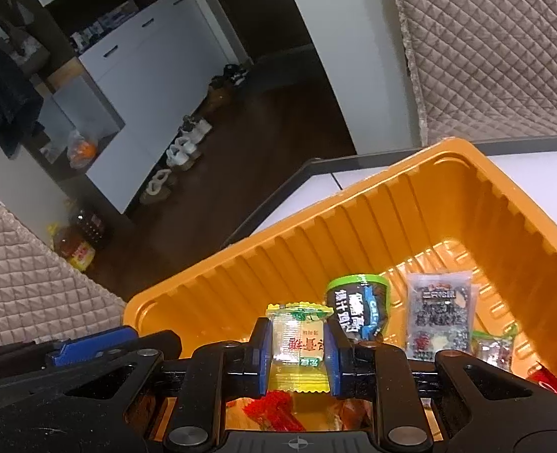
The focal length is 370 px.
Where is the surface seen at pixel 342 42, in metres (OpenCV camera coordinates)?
(0.195, -0.580, 1.064)

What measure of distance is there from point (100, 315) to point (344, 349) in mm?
821

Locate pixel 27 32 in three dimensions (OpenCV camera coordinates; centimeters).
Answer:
(-138.0, -106.3, 148.8)

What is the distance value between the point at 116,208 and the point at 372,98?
4.679 feet

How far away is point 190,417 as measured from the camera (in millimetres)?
62

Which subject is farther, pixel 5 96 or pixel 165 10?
pixel 165 10

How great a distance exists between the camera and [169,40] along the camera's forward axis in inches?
86.96

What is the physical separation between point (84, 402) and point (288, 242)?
0.19m

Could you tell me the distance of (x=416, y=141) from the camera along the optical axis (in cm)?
126.6

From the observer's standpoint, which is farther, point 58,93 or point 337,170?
point 58,93

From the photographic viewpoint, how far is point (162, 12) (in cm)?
213.4

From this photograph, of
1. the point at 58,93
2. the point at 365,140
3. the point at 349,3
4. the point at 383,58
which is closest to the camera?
the point at 349,3

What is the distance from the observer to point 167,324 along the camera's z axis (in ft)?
0.86

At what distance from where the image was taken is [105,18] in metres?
1.90

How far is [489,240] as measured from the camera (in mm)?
210

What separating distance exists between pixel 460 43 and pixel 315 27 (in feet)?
1.62

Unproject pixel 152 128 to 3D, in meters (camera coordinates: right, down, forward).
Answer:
(-0.763, -0.590, 2.114)

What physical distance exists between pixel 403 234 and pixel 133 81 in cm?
214.4

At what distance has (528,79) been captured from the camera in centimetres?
69.0

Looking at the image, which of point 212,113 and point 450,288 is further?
point 212,113

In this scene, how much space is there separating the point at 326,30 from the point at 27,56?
159.1cm

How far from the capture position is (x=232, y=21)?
2.64 m

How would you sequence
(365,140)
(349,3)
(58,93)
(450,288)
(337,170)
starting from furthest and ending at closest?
(58,93)
(365,140)
(349,3)
(337,170)
(450,288)
